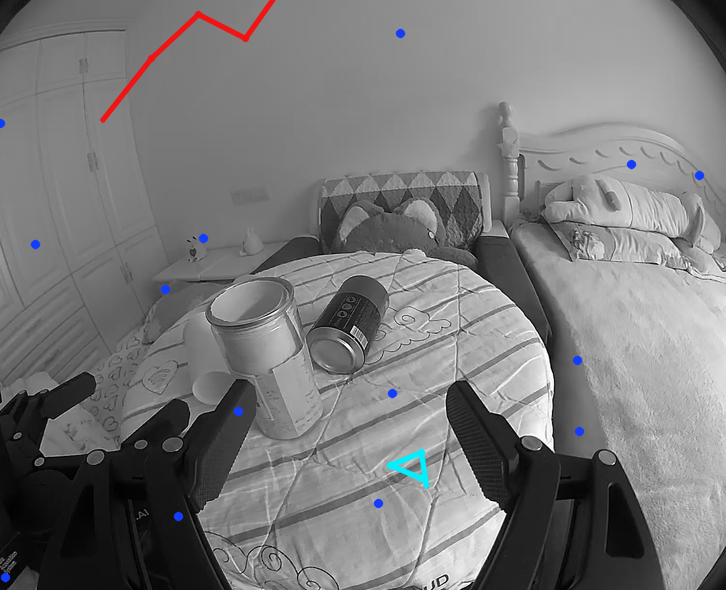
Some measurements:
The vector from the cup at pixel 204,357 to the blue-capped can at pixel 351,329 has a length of 0.154 m.
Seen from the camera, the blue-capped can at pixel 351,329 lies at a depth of 0.288 m.
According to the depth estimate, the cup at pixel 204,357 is 0.268 m from the camera.
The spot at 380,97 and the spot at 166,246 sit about 1.784 m from each other.
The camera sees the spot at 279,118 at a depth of 1.231 m.
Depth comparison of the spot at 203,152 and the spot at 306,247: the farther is the spot at 203,152.
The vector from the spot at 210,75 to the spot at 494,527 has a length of 1.954 m.
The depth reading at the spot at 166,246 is 1.838 m.
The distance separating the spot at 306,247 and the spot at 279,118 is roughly 0.714 m.
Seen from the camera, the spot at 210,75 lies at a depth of 1.152 m.
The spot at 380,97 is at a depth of 1.083 m.
